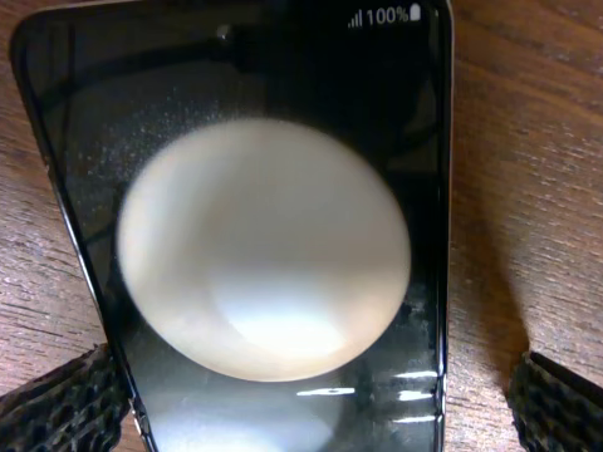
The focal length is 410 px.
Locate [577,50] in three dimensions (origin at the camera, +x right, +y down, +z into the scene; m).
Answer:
(0.050, -0.032, 0.070)

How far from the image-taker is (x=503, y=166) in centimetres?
7.9

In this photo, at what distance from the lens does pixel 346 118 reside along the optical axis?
0.239ft

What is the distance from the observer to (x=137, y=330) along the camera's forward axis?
91 millimetres

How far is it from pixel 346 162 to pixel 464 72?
2.7 cm

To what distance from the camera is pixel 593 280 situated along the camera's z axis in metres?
0.09

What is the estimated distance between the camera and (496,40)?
7.1 cm

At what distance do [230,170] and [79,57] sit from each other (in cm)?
3.2

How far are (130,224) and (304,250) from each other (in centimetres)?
3.5

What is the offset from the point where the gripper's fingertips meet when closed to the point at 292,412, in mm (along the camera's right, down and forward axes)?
(-8, 11, 2)

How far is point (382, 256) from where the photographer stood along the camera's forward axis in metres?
0.08

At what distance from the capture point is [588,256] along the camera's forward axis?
8.4 centimetres

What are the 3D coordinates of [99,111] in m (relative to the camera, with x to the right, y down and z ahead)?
(-0.036, -0.021, 0.076)

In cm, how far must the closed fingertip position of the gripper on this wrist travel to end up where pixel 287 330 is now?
1.6

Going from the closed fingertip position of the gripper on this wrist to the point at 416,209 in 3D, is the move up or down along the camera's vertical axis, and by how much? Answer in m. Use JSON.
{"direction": "up", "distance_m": 0.037}

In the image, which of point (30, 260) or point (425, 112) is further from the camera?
point (30, 260)

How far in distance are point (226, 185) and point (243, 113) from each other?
0.044ft

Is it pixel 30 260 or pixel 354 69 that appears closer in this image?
pixel 354 69

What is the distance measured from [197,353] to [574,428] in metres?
0.08

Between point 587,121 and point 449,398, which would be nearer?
point 587,121

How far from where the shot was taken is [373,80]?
2.78 inches

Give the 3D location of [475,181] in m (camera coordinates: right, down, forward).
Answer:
(0.035, -0.009, 0.080)

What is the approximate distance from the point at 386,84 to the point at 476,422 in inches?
3.43

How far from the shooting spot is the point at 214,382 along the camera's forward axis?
0.313 feet

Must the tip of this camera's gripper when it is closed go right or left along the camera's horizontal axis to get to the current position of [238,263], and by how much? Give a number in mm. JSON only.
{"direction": "left", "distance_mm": 18}
